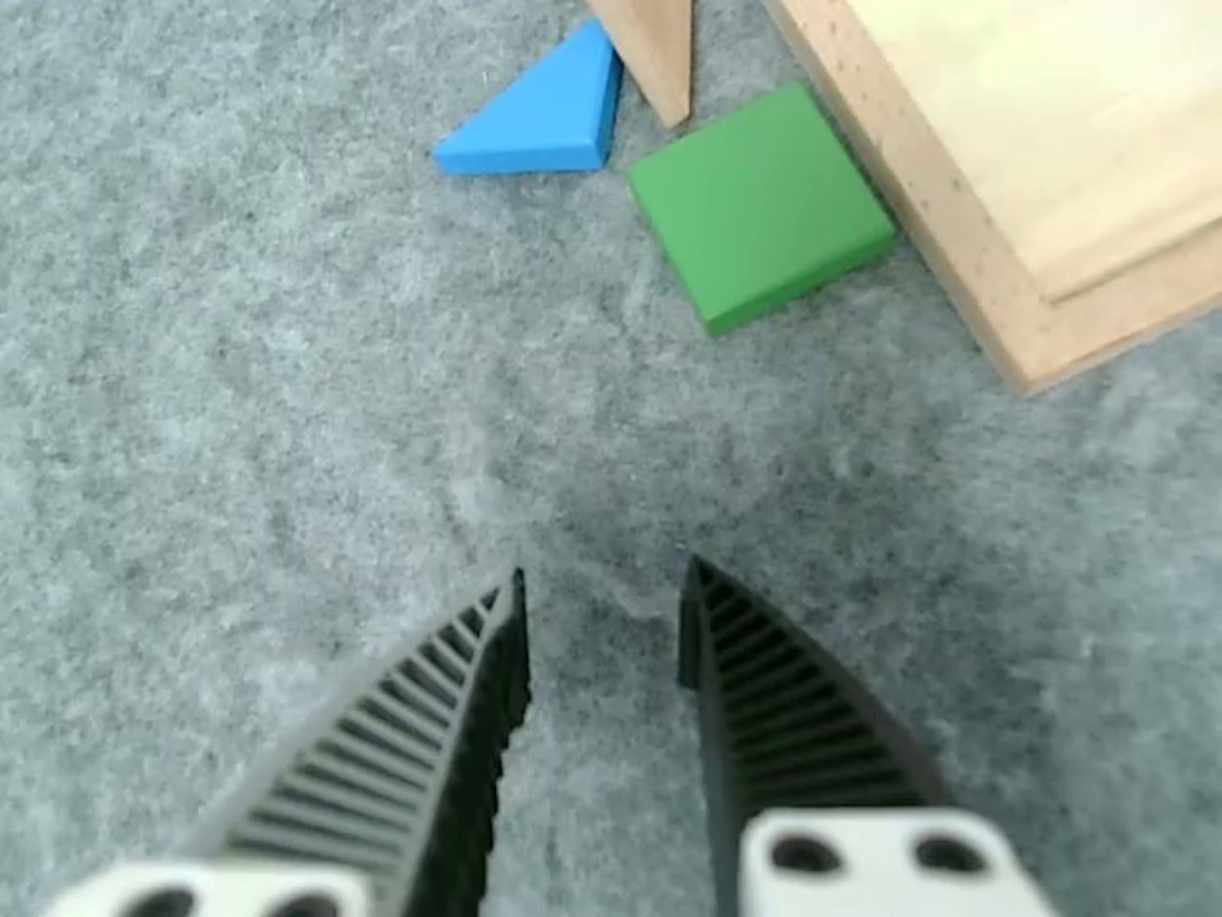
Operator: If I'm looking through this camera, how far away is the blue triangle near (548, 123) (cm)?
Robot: 16.1 cm
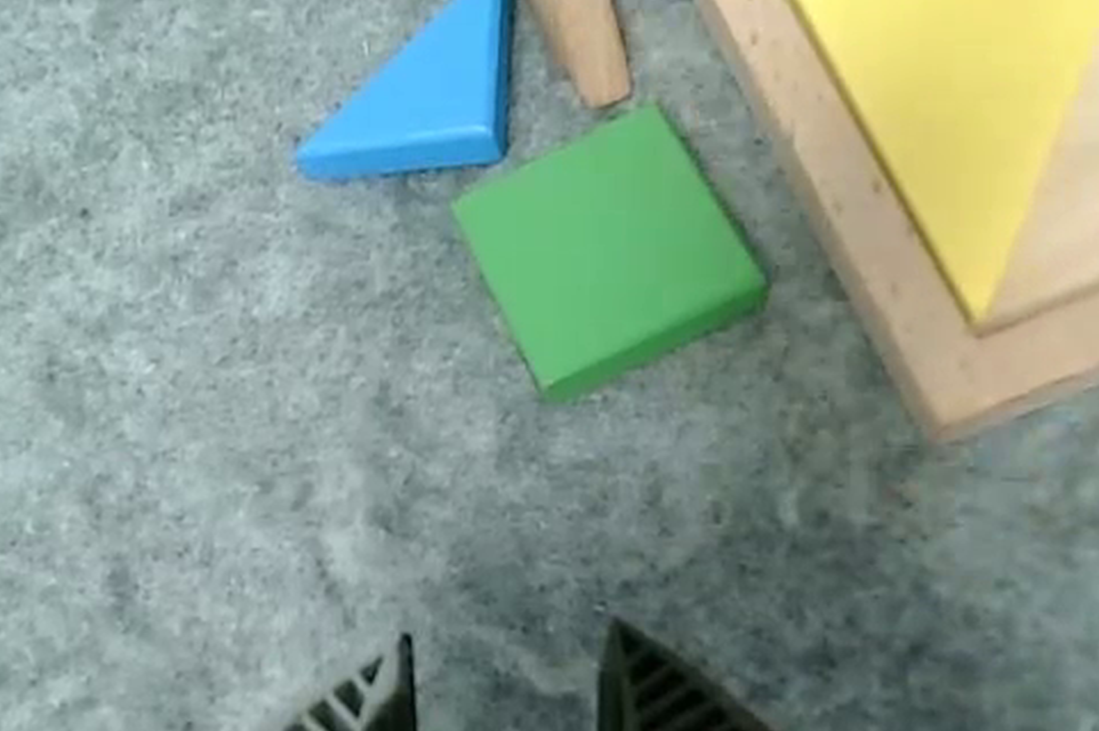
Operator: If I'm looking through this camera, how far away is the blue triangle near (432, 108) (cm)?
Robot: 16.2 cm
